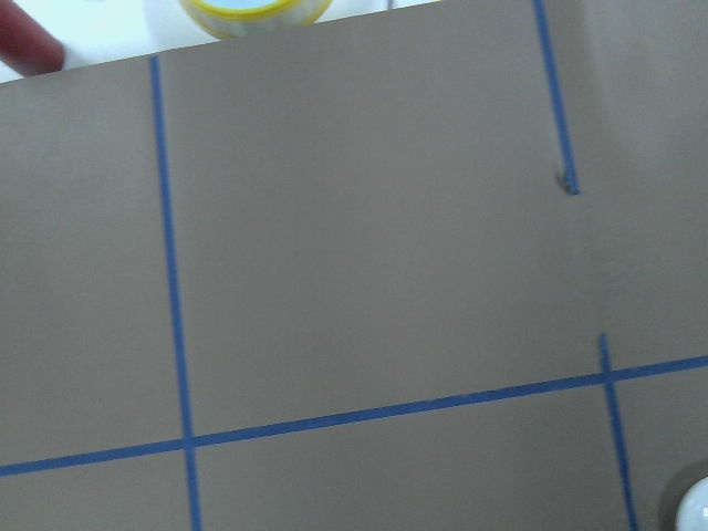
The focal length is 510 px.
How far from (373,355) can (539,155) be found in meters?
0.25

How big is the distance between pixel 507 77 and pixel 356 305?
267 millimetres

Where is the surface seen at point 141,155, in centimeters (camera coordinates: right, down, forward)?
(-21.5, -11.4, 51.7)

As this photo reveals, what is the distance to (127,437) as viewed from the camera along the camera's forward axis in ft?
1.61

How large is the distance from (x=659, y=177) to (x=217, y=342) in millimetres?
449

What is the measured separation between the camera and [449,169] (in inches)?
19.64

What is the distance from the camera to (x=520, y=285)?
48.3 cm

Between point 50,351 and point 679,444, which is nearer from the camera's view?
point 679,444

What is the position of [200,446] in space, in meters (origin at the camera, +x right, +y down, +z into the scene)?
(-0.145, 0.168, 0.486)

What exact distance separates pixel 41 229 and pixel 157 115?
6.44 inches

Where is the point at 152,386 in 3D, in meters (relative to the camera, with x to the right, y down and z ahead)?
(-0.195, 0.114, 0.495)

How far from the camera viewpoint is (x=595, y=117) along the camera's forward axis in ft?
1.62

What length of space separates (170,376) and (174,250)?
12.2cm

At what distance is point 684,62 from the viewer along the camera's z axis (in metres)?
0.49

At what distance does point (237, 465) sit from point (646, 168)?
1.565 ft

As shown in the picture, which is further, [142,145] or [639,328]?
[142,145]

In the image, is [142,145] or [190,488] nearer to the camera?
[190,488]

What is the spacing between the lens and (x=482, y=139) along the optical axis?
0.50 metres

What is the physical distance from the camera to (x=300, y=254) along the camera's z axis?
49.8 cm

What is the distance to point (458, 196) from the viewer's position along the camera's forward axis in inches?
19.49

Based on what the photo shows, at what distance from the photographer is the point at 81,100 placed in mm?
528
